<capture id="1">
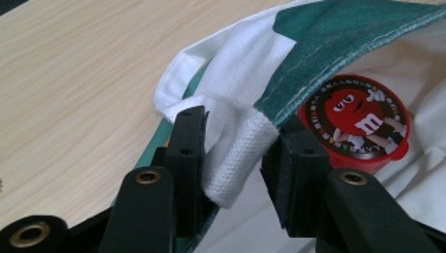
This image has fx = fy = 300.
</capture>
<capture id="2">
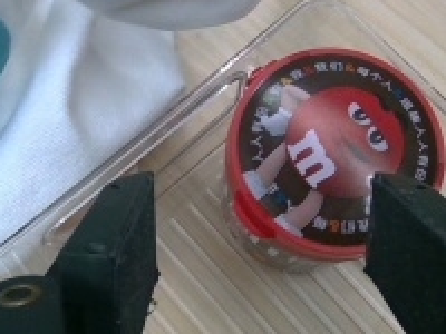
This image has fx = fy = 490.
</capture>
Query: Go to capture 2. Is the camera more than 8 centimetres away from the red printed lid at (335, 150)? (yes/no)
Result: Yes
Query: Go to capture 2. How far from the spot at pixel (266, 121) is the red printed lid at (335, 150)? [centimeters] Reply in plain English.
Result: Estimated: 2.2 centimetres.
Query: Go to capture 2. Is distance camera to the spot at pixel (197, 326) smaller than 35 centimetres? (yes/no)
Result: Yes
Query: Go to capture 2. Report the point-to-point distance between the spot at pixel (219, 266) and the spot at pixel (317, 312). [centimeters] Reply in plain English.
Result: roughly 4.6 centimetres
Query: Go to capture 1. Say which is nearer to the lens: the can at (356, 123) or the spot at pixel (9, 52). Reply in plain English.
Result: The can at (356, 123).
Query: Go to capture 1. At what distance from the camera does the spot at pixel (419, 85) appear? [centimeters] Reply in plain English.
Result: 26.8 centimetres from the camera.
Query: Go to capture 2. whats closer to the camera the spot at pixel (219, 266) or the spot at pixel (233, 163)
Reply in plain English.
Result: The closer one is the spot at pixel (233, 163).
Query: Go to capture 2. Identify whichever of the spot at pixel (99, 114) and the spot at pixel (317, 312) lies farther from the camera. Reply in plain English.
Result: The spot at pixel (317, 312) lies farther out.
